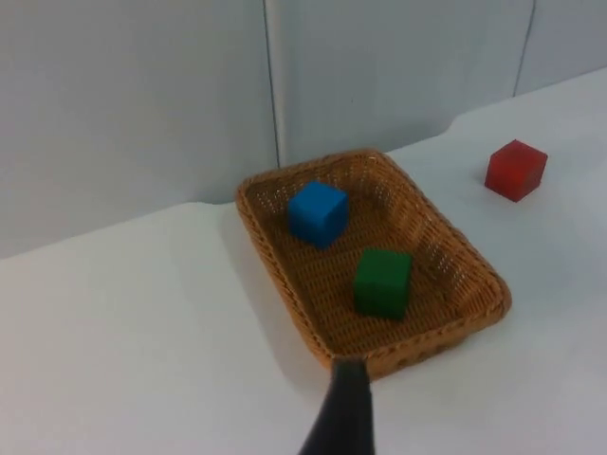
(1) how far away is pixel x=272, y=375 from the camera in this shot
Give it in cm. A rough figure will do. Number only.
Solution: 55
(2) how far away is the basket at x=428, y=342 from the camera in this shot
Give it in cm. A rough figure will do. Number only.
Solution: 50
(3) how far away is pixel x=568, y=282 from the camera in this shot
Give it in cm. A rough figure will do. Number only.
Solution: 63
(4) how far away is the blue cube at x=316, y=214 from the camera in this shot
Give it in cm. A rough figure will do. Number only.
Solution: 63
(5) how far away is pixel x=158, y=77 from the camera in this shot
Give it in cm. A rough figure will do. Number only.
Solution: 63
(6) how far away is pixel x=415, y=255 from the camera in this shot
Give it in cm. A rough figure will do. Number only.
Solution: 64
